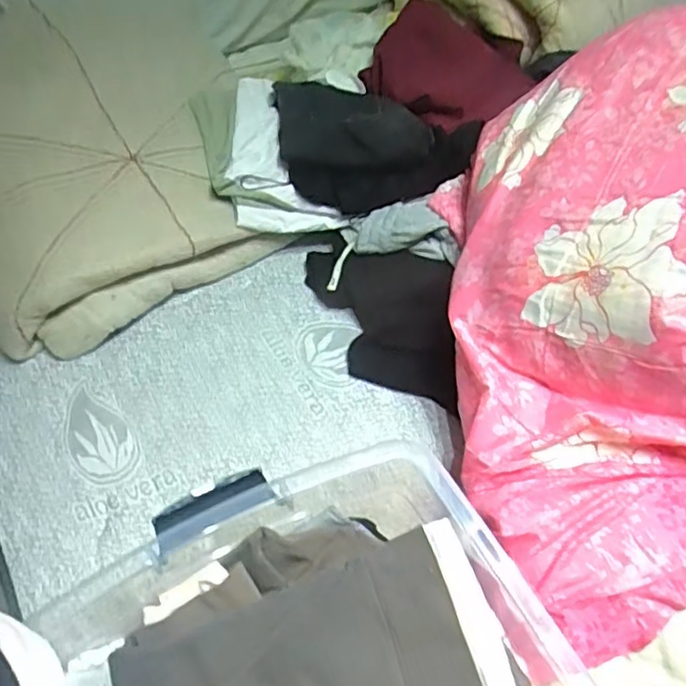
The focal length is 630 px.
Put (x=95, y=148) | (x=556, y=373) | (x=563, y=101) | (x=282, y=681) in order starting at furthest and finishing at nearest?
(x=95, y=148) → (x=563, y=101) → (x=556, y=373) → (x=282, y=681)

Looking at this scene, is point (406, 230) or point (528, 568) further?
point (406, 230)

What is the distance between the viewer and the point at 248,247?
1130mm

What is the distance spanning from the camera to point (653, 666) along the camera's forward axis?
71.0 centimetres

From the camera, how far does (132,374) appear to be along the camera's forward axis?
1.01 metres

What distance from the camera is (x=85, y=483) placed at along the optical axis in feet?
2.95

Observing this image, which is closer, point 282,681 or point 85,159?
point 282,681

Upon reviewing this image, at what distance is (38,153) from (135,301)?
28.5cm

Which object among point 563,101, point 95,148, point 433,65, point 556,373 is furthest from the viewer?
point 433,65

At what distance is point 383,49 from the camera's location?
1311 millimetres

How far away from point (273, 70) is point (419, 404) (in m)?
0.86

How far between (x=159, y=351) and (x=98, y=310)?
0.12m

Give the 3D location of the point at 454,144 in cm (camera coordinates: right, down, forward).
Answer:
(20.4, -36.5, 115.0)

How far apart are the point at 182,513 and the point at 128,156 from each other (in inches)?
27.12

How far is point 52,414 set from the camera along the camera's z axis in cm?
95.8

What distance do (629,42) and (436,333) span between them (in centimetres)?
52.2

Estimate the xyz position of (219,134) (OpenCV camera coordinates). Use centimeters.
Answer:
(-23.5, -39.7, 118.9)

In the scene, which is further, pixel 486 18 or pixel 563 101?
pixel 486 18

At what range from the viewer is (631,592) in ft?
2.32

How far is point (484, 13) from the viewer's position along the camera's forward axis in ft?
4.49

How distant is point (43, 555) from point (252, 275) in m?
0.56

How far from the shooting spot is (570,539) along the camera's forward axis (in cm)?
72.9

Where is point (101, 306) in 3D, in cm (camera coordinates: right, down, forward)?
(-38.6, -5.8, 100.1)
